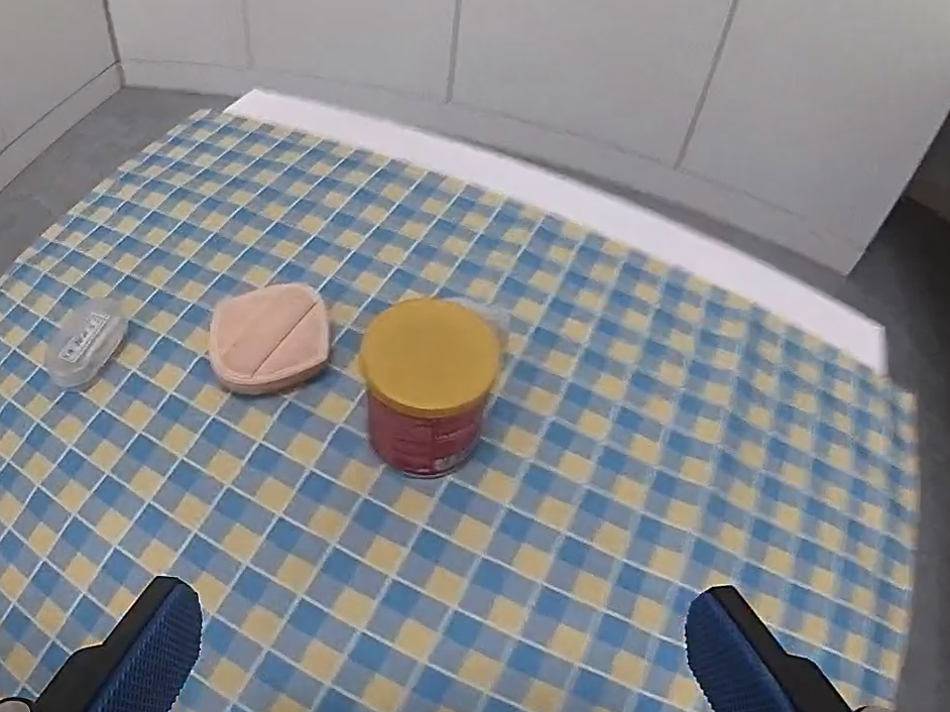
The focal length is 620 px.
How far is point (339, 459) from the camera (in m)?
0.289
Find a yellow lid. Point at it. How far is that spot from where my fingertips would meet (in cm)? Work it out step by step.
Where the fingertips would meet: at (443, 583), depth ≈ 12.9 cm
Yellow lid: at (428, 357), depth ≈ 24.8 cm
Forward = object depth - fingertip depth = 24.8 - 12.9 = 11.9 cm
Right of the fingertips ≈ -0.5 cm
Down from the fingertips ≈ -5.8 cm
Straight-line distance = sqrt(forward^2 + right^2 + down^2) = sqrt(11.9^2 + (-0.5)^2 + (-5.8)^2) = 13.2 cm
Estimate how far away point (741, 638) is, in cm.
8.7
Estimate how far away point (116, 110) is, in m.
1.253
